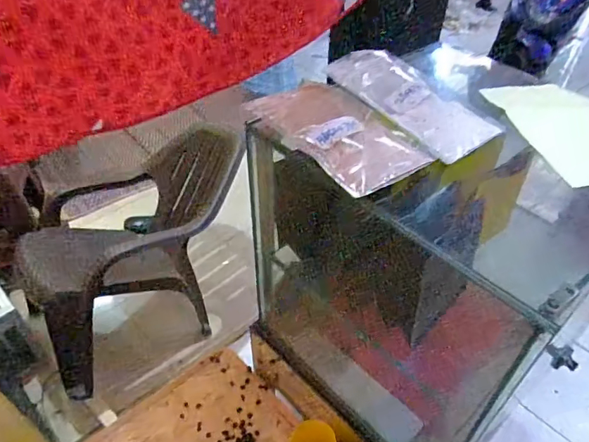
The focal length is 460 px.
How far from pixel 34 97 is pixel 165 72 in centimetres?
26.2

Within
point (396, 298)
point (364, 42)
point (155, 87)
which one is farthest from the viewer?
point (364, 42)

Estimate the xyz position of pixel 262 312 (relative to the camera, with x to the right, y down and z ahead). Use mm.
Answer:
(-49, 151, 750)

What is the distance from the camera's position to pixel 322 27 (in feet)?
4.376

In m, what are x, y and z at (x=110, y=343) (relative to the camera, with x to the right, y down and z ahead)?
(-0.662, 0.451, 1.694)

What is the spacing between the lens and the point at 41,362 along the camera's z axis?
5.177 feet

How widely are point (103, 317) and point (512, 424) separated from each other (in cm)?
146.4

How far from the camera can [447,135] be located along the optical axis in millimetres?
495

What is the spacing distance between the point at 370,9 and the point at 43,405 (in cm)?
166.6

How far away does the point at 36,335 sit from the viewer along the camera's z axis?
1607 millimetres

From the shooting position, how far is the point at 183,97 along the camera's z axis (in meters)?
1.072

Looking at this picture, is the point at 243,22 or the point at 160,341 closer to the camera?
the point at 243,22

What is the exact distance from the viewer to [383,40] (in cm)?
156.8

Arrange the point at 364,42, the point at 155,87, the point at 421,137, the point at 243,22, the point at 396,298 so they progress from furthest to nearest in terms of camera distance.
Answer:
1. the point at 364,42
2. the point at 243,22
3. the point at 155,87
4. the point at 396,298
5. the point at 421,137

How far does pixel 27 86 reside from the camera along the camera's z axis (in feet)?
2.693

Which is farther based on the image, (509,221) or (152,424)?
(152,424)

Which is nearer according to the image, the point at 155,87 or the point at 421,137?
the point at 421,137

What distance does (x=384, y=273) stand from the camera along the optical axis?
2.234 feet

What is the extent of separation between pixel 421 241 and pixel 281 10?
847mm

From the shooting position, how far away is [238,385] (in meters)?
0.851

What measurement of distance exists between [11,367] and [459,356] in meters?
1.447

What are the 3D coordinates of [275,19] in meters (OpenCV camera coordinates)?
(-0.043, -0.510, 1.216)

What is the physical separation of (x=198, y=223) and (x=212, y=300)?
502 millimetres
